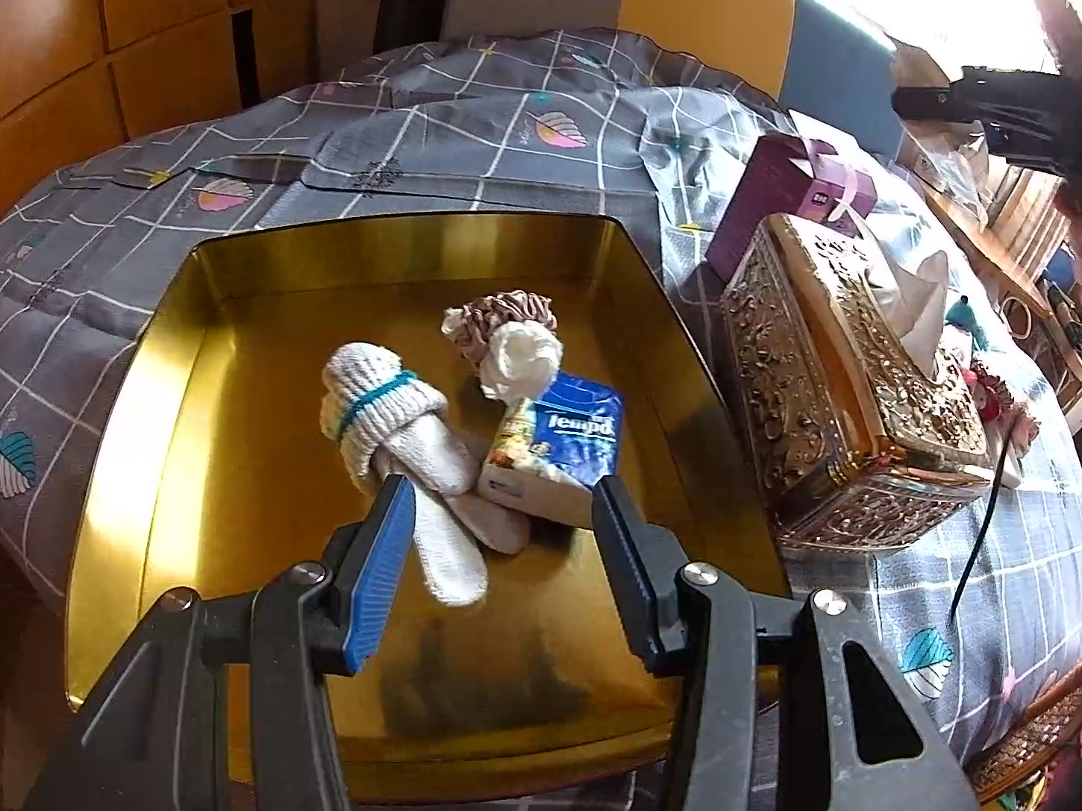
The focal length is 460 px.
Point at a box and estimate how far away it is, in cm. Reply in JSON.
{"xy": [801, 177], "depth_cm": 24.1}
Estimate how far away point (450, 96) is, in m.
0.518
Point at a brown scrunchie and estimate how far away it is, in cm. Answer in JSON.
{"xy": [468, 324], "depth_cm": 22.9}
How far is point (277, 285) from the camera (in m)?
0.281
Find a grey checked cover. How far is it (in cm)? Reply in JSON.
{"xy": [606, 122], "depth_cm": 50.3}
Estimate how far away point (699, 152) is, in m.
0.504
